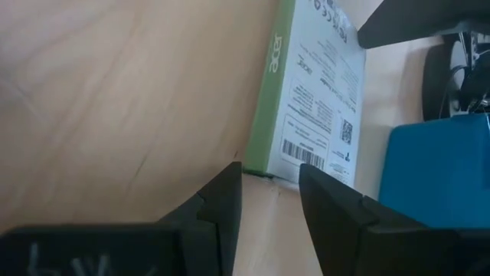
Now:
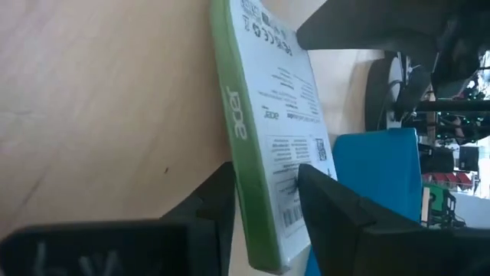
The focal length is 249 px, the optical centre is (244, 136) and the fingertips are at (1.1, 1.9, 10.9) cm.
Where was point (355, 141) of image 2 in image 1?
[412, 132]
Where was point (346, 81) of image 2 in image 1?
[399, 73]
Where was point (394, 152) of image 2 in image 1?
[461, 140]
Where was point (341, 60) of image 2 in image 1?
[394, 53]
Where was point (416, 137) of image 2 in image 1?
[488, 124]
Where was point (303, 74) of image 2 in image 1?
[353, 66]
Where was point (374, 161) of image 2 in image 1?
[437, 151]
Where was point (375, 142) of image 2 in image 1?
[436, 132]
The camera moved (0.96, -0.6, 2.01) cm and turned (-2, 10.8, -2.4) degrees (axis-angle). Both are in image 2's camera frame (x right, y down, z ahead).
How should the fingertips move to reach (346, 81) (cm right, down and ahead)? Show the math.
Same point in image 1: (399, 73)
Lens distortion: small
With the camera's turn undone = (399, 73) rotated by (2, -10.8, 2.4) degrees = (343, 75)
Parallax in y = 75 - 81 = -6 px, too small to triangulate
Estimated depth ≈ 27.5 cm
Right of the camera = (x - centre x) · depth / focal length = (346 - 244) · 27.5 / 249 = 11.3 cm
Down from the camera = (y - centre y) · depth / focal length = (81 - 136) · 27.5 / 249 = -6.1 cm
Offset = (right, down, depth) - fingertips = (11.3, -6.1, 27.5) - (1.1, 1.9, 10.9) = (10.2, -8.0, 16.6) cm
Would the fingertips close on that exact spot? no
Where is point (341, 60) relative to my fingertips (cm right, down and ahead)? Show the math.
Same point in image 1: (394, 53)
Lens distortion: small
With the camera's turn undone = (394, 53) rotated by (2, -10.8, 2.4) degrees = (340, 56)
Parallax in y = 56 - 60 = -4 px, too small to triangulate
Estimated depth ≈ 25.8 cm
Right of the camera = (x - centre x) · depth / focal length = (341 - 244) · 25.8 / 249 = 10.1 cm
Down from the camera = (y - centre y) · depth / focal length = (60 - 136) · 25.8 / 249 = -7.9 cm
Offset = (right, down, depth) - fingertips = (10.1, -7.9, 25.8) - (1.1, 1.9, 10.9) = (9.0, -9.8, 14.9) cm
Would the fingertips close on that exact spot? no
